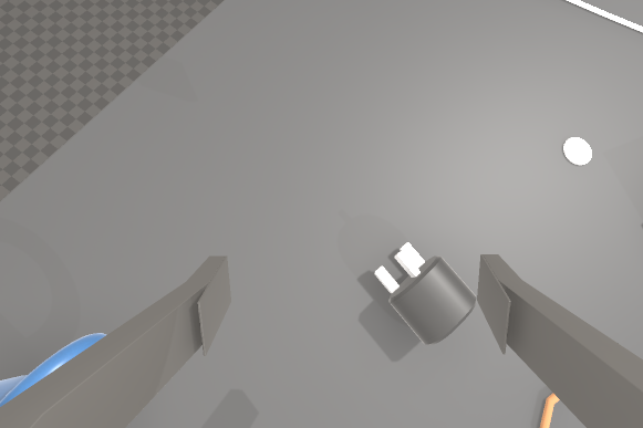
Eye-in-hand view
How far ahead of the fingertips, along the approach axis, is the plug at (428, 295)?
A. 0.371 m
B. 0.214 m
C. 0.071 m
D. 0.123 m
C
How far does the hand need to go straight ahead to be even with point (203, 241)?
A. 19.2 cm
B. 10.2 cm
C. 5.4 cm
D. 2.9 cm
B
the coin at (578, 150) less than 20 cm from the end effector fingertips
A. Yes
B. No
B
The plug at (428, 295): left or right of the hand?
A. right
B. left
A
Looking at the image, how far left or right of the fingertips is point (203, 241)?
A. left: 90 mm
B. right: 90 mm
A
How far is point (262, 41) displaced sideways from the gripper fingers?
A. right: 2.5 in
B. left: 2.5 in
B
